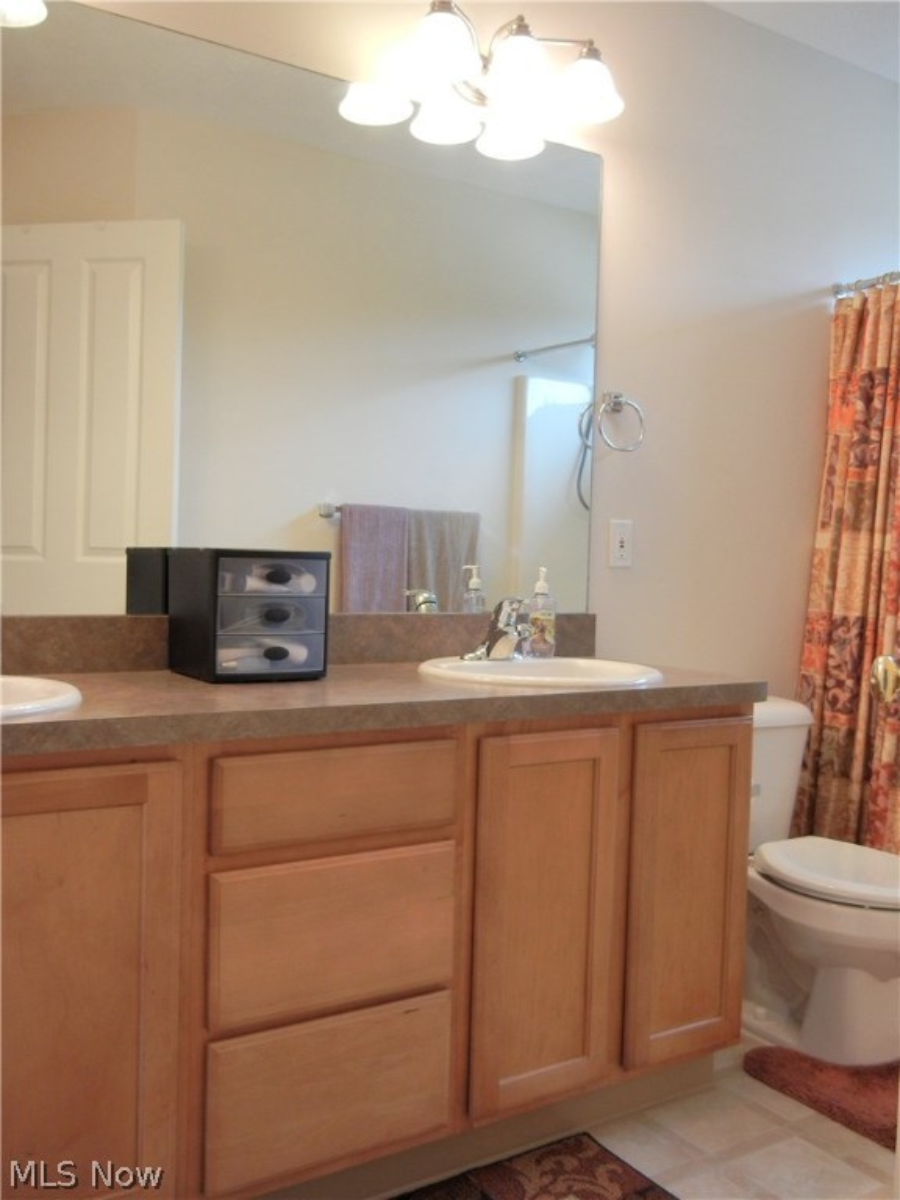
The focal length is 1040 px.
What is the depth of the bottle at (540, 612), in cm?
220.6
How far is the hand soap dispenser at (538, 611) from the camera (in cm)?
220.6
